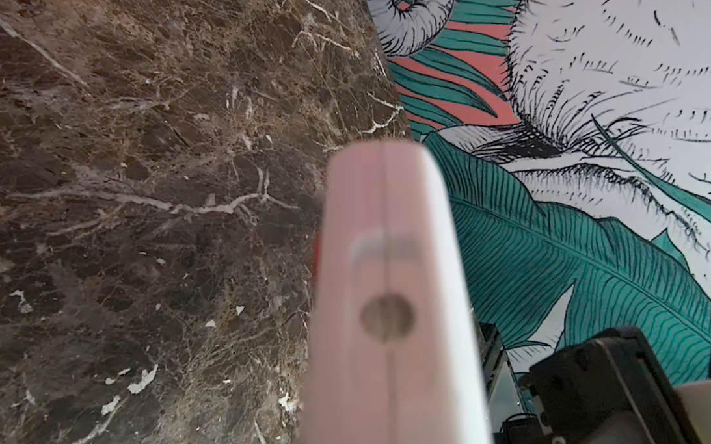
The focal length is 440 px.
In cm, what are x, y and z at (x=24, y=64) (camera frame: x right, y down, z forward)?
(-19.3, -8.7, 27.5)

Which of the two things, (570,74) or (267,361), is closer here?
(267,361)

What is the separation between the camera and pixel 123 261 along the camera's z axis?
0.288 m

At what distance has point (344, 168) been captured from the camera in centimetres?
8.4

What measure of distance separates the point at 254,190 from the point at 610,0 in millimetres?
591

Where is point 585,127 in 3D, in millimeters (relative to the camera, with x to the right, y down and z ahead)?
(368, -141, 671)

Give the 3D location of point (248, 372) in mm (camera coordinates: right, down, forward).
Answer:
(-80, 107, 340)

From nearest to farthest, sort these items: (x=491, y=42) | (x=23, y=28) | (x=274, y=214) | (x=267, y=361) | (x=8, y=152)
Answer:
(x=8, y=152), (x=23, y=28), (x=267, y=361), (x=274, y=214), (x=491, y=42)

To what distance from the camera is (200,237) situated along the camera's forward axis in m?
0.340

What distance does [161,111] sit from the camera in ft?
1.128

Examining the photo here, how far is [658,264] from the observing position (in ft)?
2.155

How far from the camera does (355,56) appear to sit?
0.638 metres

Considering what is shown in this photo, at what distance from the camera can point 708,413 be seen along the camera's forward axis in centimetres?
13.7

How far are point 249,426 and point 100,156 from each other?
0.202m

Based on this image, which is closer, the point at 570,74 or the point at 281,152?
the point at 281,152

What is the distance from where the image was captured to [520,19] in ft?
2.265

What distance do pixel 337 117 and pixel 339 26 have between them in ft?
0.507

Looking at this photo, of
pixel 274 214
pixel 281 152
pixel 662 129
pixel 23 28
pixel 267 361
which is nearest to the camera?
pixel 23 28

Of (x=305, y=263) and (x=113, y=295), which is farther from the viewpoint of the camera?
(x=305, y=263)

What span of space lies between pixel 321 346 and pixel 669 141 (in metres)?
0.744

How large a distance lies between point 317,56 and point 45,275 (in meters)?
0.391

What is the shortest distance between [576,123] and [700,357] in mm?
401

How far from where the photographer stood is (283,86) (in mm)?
478
